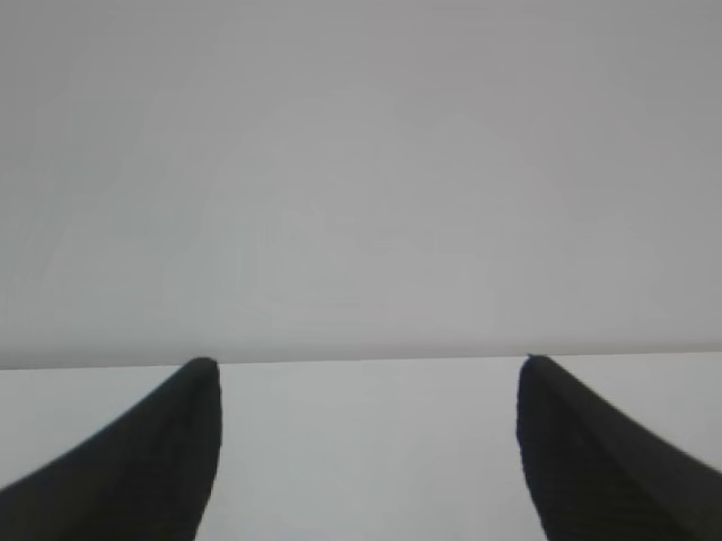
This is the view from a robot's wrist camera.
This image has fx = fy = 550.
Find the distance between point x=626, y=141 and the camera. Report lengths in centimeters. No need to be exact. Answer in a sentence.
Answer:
Along the camera's viewing axis, point x=626, y=141 is 49 cm out.
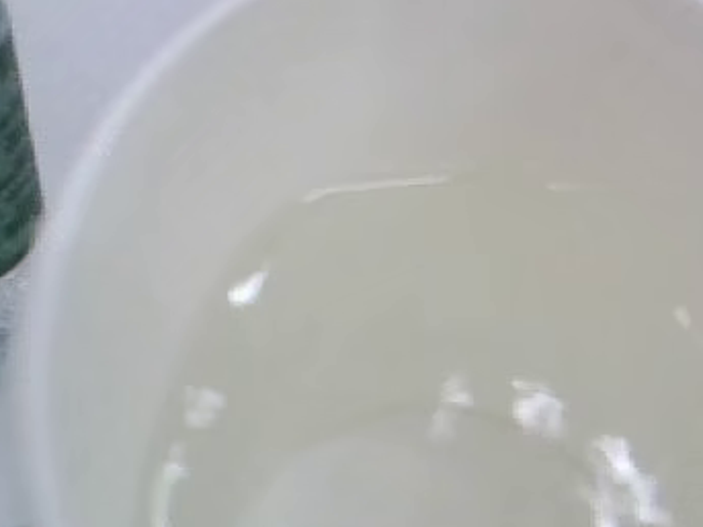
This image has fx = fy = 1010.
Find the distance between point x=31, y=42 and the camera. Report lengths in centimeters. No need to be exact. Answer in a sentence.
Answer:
Along the camera's viewing axis, point x=31, y=42 is 35 cm out.
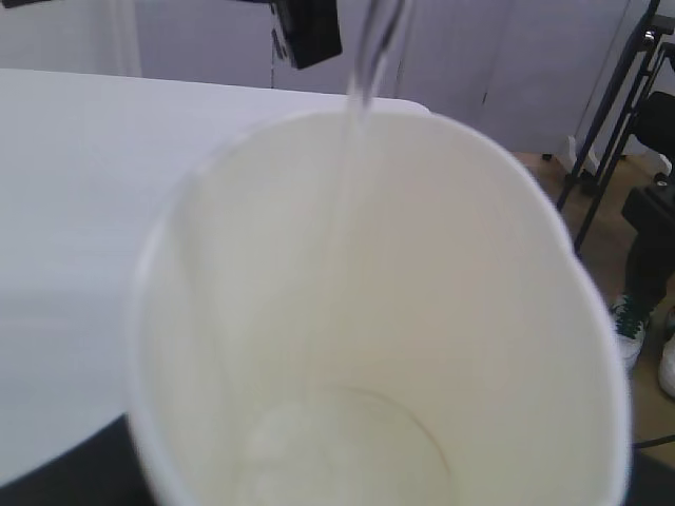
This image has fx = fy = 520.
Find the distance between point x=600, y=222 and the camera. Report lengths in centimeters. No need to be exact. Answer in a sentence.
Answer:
Along the camera's viewing axis, point x=600, y=222 is 179 cm out.
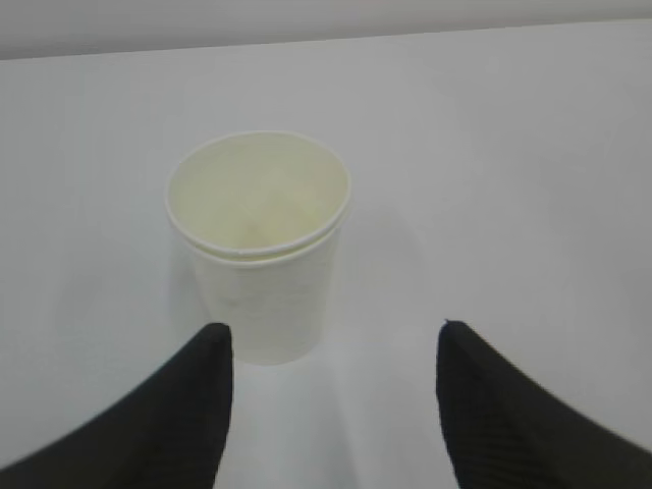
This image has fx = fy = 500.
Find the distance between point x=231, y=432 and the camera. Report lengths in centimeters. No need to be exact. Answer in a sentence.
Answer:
Along the camera's viewing axis, point x=231, y=432 is 20 cm out.
